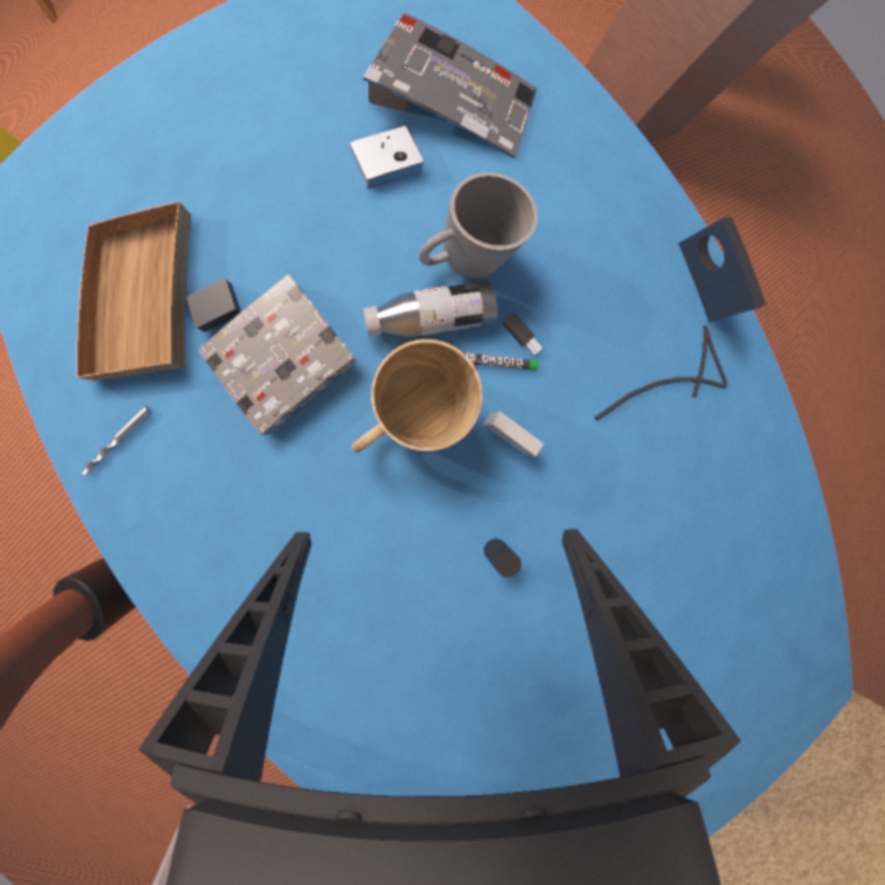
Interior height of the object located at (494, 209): 10.4 centimeters
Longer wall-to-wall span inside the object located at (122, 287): 18.7 centimeters
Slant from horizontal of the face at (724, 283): 90°
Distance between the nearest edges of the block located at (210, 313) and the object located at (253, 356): 1.2 centimeters
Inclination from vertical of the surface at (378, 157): 90°
